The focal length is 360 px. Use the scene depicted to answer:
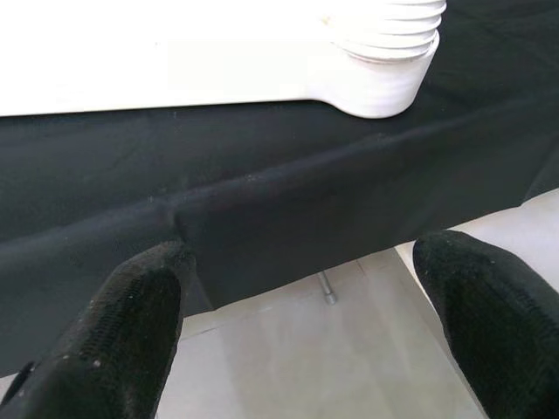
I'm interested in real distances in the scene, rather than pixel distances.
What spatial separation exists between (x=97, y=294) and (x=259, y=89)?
17.8cm

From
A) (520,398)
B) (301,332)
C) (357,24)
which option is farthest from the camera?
(301,332)

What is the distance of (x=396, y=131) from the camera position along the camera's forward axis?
218mm

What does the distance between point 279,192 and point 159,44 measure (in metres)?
0.106

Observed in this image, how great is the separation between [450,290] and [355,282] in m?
0.851

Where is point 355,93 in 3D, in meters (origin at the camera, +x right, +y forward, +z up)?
(0.043, 0.214, 0.069)

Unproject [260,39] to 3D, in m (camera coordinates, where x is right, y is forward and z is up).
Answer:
(-0.012, 0.194, 0.093)

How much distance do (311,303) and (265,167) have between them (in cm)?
72.4

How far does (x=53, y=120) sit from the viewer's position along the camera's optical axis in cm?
22.5

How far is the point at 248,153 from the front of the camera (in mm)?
209

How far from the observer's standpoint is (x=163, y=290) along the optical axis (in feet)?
0.255

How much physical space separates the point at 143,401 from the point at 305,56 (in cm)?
18.5

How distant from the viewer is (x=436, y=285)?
87 millimetres

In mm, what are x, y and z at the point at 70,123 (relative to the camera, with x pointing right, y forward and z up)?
(-134, 224, 54)

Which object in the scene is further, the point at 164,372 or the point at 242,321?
the point at 242,321

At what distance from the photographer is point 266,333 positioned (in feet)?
2.751

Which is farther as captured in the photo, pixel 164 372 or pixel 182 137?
pixel 182 137

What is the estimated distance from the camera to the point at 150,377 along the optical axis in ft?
0.228

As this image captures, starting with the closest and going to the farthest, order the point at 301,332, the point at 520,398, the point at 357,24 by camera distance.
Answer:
the point at 520,398, the point at 357,24, the point at 301,332

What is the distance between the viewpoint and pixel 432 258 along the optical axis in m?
0.090

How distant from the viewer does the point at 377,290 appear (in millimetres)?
890

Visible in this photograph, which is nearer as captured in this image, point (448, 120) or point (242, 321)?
point (448, 120)

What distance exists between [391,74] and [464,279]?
15.3cm
